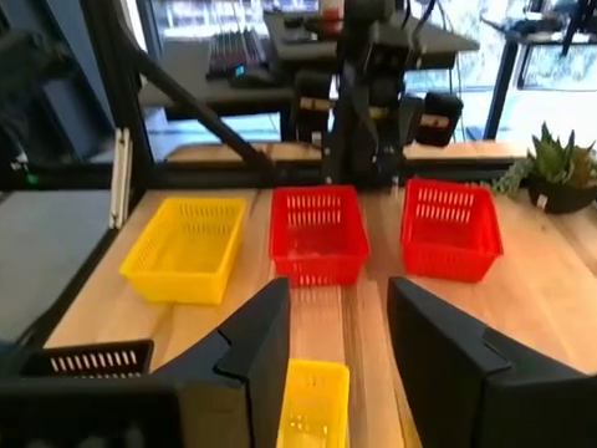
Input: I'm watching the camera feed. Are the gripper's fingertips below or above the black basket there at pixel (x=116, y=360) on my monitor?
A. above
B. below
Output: A
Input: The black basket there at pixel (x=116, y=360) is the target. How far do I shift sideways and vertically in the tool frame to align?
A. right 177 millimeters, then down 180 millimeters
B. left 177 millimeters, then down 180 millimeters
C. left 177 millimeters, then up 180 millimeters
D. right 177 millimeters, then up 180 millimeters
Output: B
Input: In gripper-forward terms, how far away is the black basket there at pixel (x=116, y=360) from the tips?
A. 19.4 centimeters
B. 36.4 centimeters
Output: A
